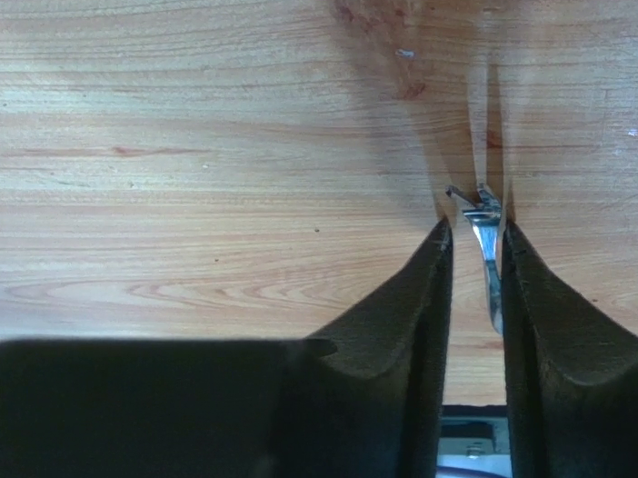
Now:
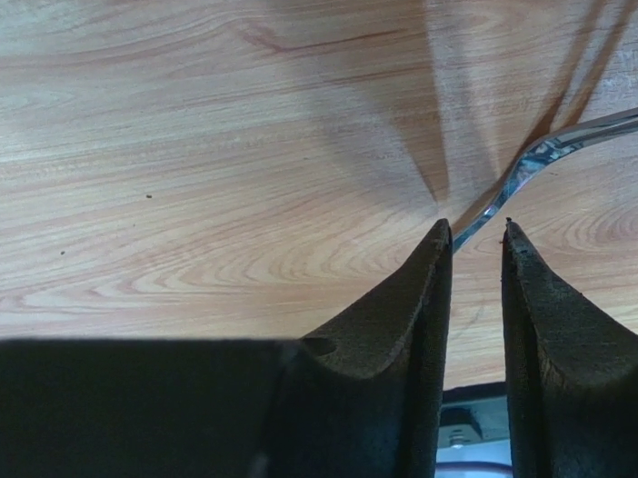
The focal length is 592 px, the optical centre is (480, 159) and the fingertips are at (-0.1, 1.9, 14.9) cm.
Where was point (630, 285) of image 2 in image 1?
out of view
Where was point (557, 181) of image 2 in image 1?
out of view
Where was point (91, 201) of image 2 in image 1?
[266, 227]
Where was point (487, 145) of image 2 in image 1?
[619, 231]
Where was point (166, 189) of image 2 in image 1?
[335, 227]
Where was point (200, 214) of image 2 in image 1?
[351, 248]
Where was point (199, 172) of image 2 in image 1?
[371, 218]
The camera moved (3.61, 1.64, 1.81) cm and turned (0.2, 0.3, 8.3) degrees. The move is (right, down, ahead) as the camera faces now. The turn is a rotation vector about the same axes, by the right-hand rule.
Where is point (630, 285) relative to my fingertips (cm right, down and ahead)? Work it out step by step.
Match in image 1: out of view, so can't triangulate
Depth ~ 21.5 cm
Right of the camera = (x - centre x) * depth / focal length = (630 - 480) * 21.5 / 592 = 5.4 cm
Down from the camera = (y - centre y) * depth / focal length = (285 - 159) * 21.5 / 592 = 4.6 cm
From the fingertips = (right, down, depth) - fingertips = (5.4, 4.6, 21.5) - (-0.1, 1.9, 14.9) = (5.5, 2.7, 6.6) cm
Between the fingers? no
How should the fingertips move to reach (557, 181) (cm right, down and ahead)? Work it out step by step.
Match in image 1: out of view, so can't triangulate
Depth ~ 14.9 cm
Right of the camera = (x - centre x) * depth / focal length = (557 - 480) * 14.9 / 592 = 1.9 cm
Down from the camera = (y - centre y) * depth / focal length = (181 - 159) * 14.9 / 592 = 0.6 cm
From the fingertips = (right, down, depth) - fingertips = (1.9, 0.6, 14.9) - (-0.1, 1.9, 14.9) = (2.0, -1.3, 0.0) cm
Between the fingers? maybe
